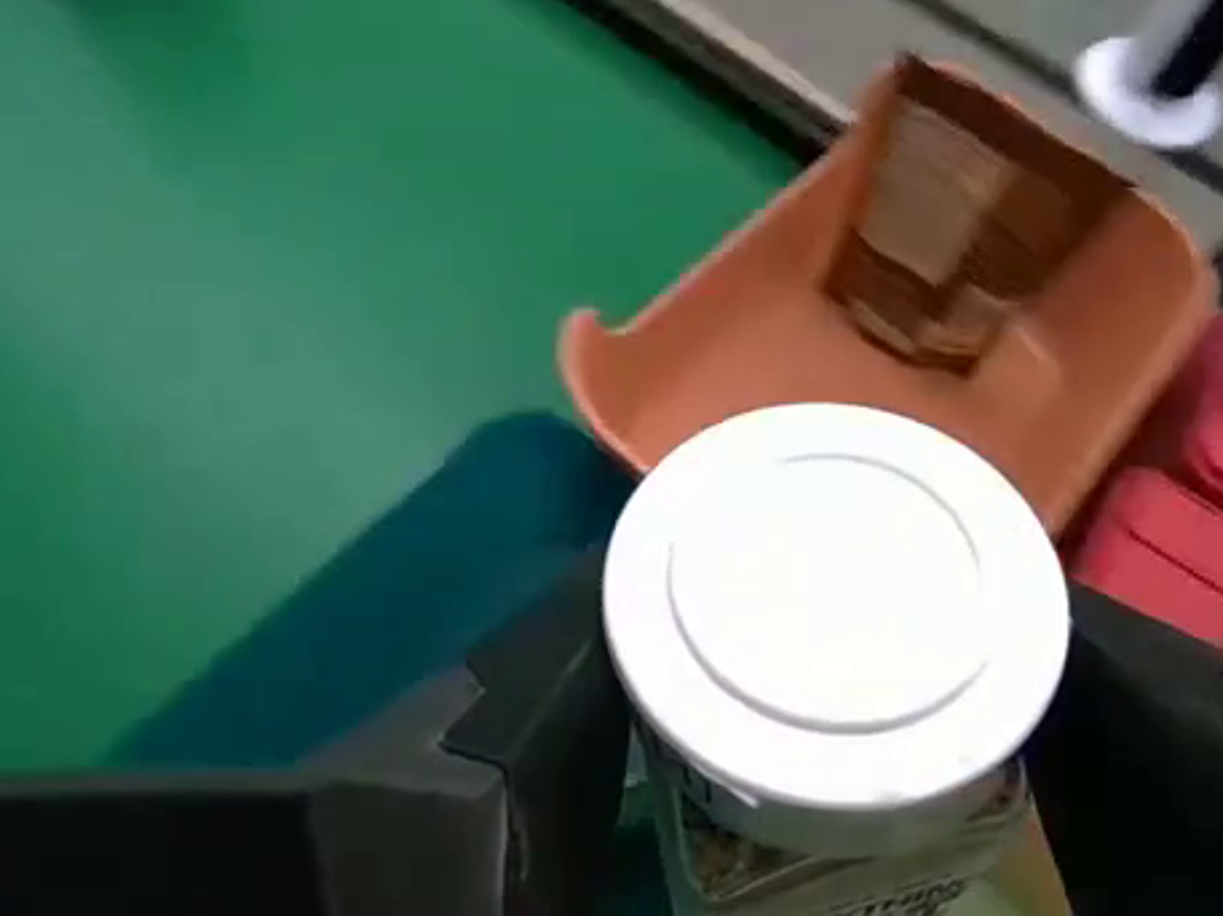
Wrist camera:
A gripper closing on the white-capped spice jar at (838, 593) needs an opening of about 44 millimeters.
